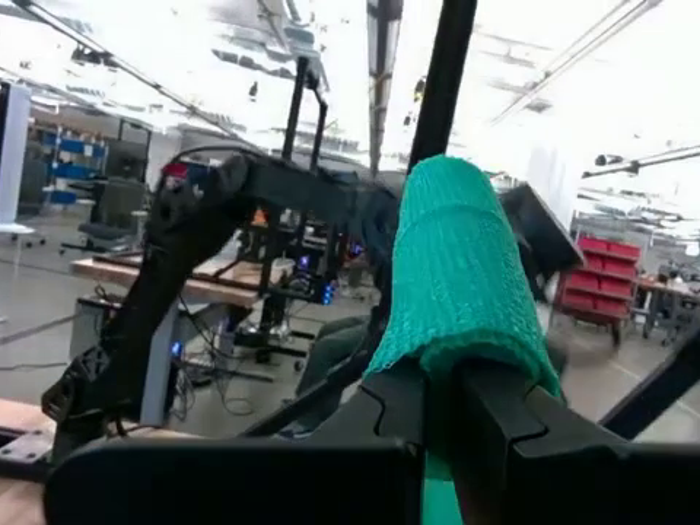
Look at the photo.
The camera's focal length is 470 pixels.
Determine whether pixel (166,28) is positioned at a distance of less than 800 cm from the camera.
Yes.

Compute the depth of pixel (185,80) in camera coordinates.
Approximately 495 cm.

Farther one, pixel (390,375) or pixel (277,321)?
Pixel (277,321).

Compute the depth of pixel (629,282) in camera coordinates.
Approximately 482 cm.

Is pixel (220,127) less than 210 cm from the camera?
No.

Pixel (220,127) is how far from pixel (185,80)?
Approximately 55 cm.

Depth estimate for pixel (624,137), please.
Approximately 470 cm.

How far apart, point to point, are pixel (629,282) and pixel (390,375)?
Approximately 561 cm.

